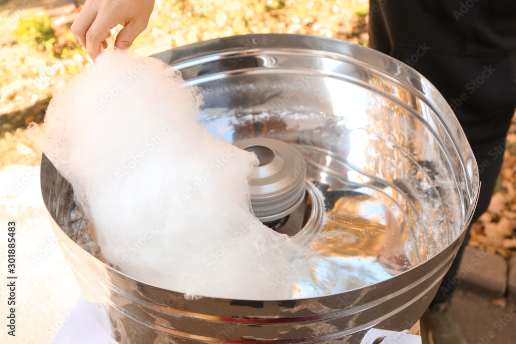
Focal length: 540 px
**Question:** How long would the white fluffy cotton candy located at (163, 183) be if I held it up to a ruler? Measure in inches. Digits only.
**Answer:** 13.4

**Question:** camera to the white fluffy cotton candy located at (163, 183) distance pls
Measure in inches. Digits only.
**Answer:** 24.2

